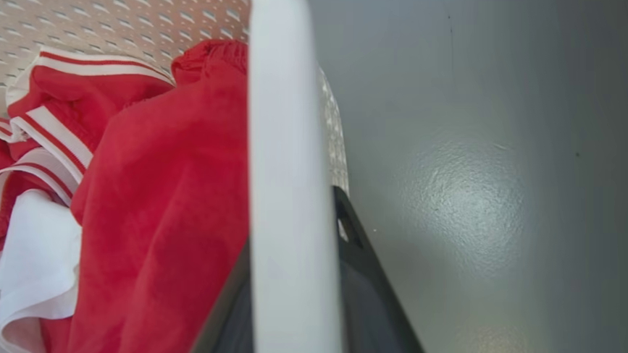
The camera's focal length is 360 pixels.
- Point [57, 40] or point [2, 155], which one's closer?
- Point [57, 40].
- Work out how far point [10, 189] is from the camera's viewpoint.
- About 0.189 m.
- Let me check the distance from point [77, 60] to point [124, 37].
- About 0.030 m.
